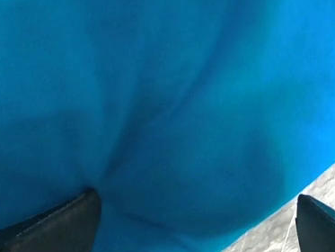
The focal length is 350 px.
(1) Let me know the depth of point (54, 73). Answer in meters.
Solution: About 0.137 meters.
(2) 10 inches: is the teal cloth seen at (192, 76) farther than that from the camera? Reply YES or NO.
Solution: NO
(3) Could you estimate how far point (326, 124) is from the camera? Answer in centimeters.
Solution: The camera is 19.4 centimeters from point (326, 124).
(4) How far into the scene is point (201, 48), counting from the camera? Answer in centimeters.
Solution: Depth: 15.7 centimeters.
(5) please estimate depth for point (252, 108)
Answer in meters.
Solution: Looks like 0.171 meters.
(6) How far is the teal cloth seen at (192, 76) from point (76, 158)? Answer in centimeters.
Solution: Best guess: 6.1 centimeters.
